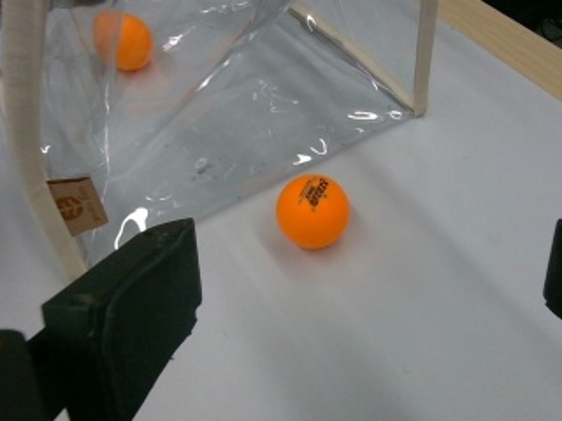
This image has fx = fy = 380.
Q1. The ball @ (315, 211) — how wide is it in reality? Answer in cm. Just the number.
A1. 3.9

